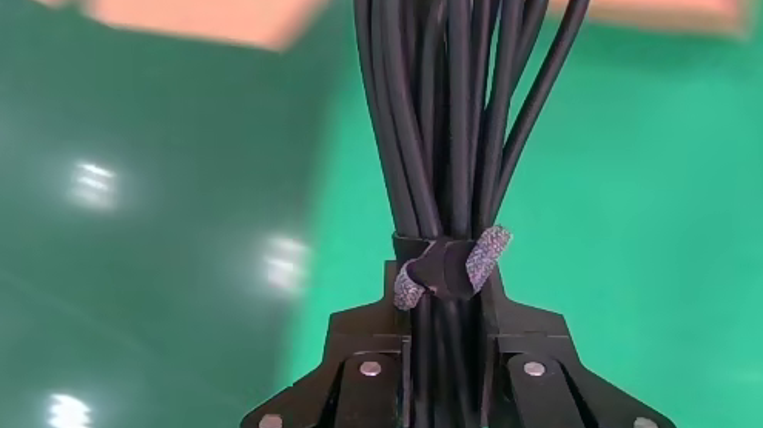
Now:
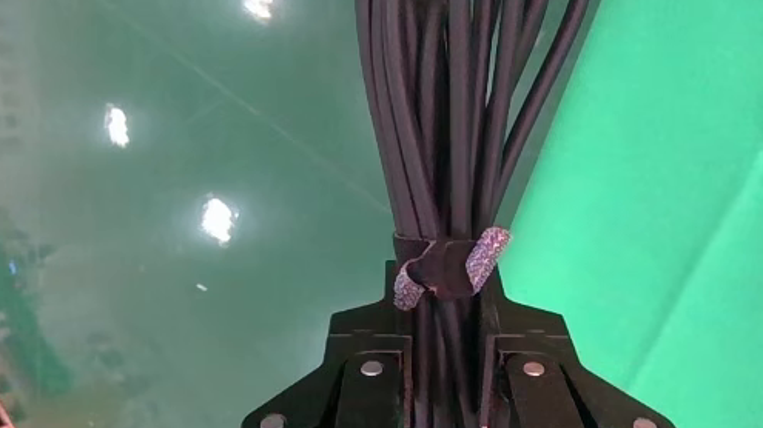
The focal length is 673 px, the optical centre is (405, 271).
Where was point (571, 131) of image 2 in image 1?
hidden
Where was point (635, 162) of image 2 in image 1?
hidden
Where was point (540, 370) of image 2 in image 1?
on the gripper
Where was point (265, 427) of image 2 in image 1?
on the gripper
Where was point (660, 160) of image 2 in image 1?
hidden
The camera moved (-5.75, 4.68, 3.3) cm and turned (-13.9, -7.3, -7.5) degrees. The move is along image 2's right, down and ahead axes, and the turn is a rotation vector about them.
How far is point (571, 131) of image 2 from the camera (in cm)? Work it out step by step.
Match in image 1: hidden, so can't triangulate
Depth ≈ 40.1 cm
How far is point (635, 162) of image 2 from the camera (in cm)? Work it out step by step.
Match in image 1: hidden, so can't triangulate
Depth ≈ 38.0 cm
